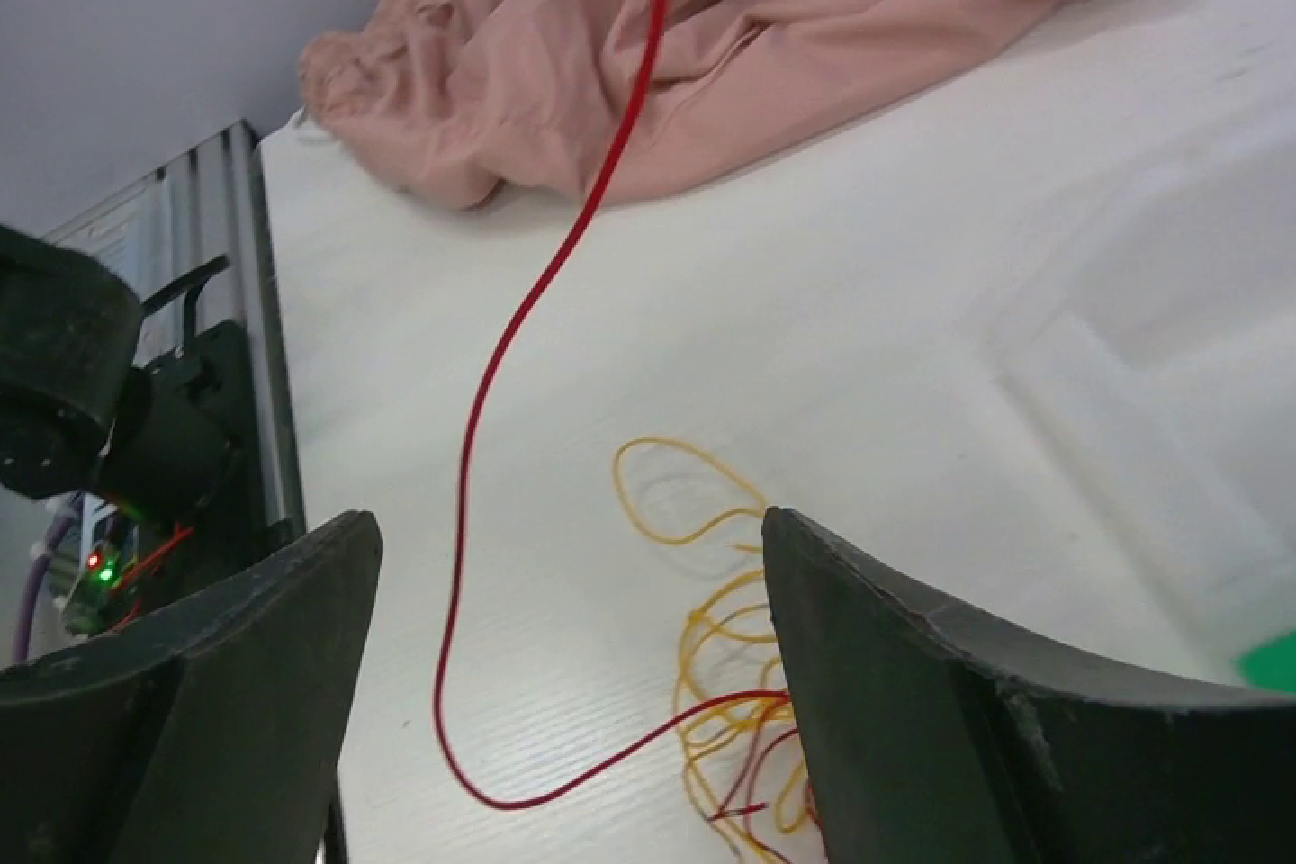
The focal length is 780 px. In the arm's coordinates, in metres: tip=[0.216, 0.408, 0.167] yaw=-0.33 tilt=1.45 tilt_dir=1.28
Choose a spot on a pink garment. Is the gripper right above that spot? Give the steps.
Pink garment: pixel (468, 94)
Spot straight below the gripper: (706, 699)
Error right in the image ≈ -0.090 m
Error up in the image ≈ 0.312 m
Image right, in the arm's axes = (cos(yaw), sin(yaw)) = (cos(-0.33), sin(-0.33)) = (0.946, -0.324)
Image up, in the arm's axes = (-sin(yaw), cos(yaw)) = (0.324, 0.946)
Move = error right * image right + error up * image up = -0.090 * (0.946, -0.324) + 0.312 * (0.324, 0.946) = (0.016, 0.324) m
New position = tip + move = (0.216, 0.408) + (0.016, 0.324) = (0.232, 0.732) m
Length of the move = sqrt(0.016^2 + 0.324^2) = 0.324 m
Lined up (within 0.02 m)? 0.324 >= 0.02, so no
